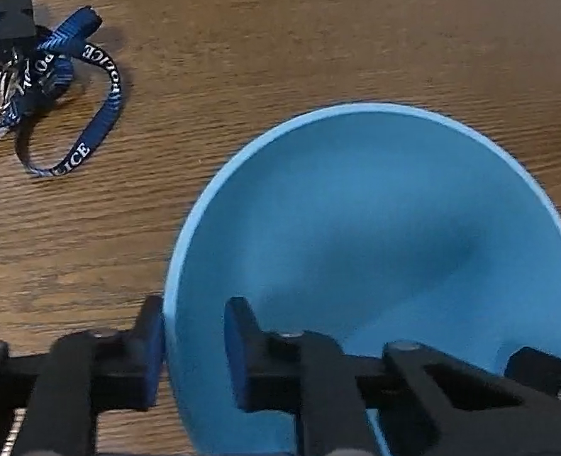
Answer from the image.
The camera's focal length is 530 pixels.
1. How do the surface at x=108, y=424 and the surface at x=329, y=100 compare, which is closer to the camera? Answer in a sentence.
The surface at x=108, y=424 is nearer.
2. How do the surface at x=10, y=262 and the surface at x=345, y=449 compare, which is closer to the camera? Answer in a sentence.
The surface at x=345, y=449 is nearer.
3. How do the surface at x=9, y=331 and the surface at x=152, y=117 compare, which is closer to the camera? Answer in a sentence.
The surface at x=9, y=331 is nearer.
